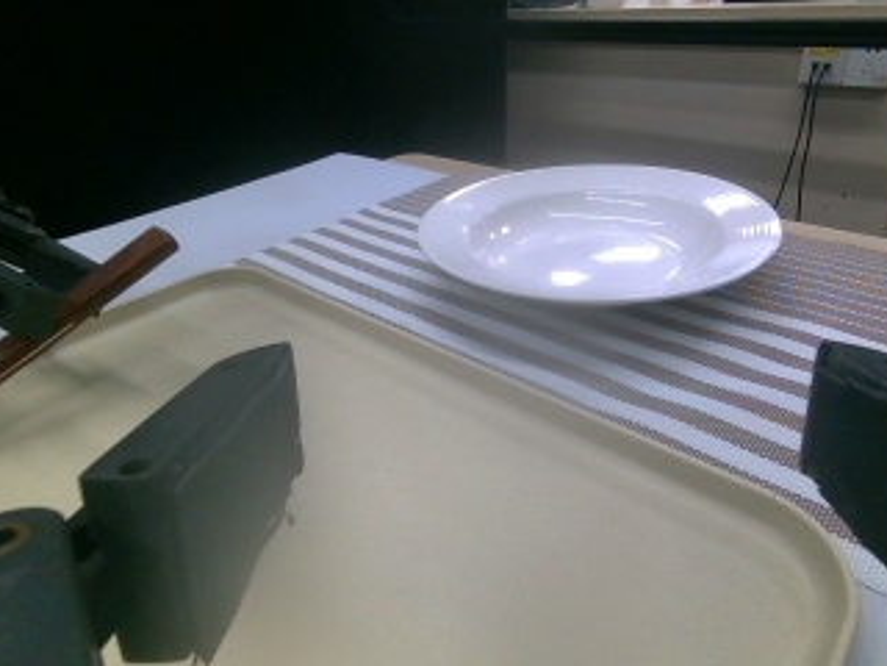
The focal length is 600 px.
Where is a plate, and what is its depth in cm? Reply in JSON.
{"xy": [600, 234], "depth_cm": 40.9}
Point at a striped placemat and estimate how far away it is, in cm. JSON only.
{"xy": [688, 367], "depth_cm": 28.5}
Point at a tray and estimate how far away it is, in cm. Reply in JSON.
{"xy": [511, 536], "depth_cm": 20.4}
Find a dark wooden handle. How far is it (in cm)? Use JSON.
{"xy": [1, 362], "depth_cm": 25.1}
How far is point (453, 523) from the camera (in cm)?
21.1
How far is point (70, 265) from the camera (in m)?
0.276
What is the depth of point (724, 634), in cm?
17.0
